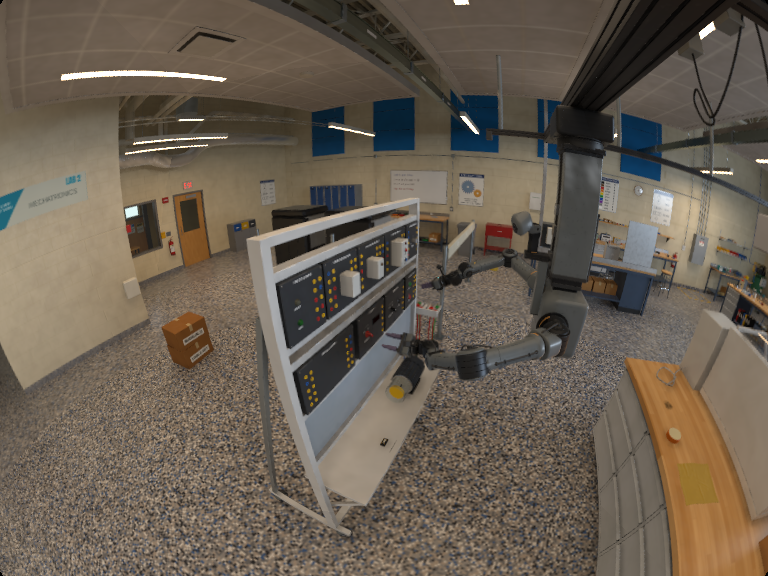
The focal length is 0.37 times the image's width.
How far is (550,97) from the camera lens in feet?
11.368

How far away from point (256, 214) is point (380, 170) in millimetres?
4557

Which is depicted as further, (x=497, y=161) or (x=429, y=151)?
(x=429, y=151)

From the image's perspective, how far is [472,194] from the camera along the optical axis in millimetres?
7562

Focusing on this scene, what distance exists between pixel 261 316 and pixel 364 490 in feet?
3.306

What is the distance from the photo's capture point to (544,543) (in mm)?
1199

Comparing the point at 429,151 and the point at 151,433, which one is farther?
the point at 429,151

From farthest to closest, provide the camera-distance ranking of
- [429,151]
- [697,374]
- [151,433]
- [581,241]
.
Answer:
[429,151] > [151,433] > [697,374] > [581,241]

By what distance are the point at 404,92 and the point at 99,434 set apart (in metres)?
6.645

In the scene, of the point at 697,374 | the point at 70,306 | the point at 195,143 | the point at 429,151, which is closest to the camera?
the point at 697,374

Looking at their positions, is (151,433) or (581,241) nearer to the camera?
(581,241)

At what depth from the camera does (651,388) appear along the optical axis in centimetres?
129.2

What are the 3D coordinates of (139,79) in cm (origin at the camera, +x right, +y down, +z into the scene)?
(-285.2, -243.2, 183.1)

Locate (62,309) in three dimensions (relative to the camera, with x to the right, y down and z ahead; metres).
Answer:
(-4.884, 0.327, 2.372)

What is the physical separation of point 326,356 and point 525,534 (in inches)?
75.32

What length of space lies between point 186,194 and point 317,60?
6168mm

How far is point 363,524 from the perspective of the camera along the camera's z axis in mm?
1521

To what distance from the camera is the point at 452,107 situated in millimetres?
4701

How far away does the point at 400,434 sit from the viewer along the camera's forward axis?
1.501 metres

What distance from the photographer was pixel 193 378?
2854mm

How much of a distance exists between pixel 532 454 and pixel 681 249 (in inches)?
328.67

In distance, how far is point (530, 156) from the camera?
647.1 centimetres

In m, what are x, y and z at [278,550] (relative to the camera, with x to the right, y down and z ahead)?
(-0.704, 1.752, 1.258)
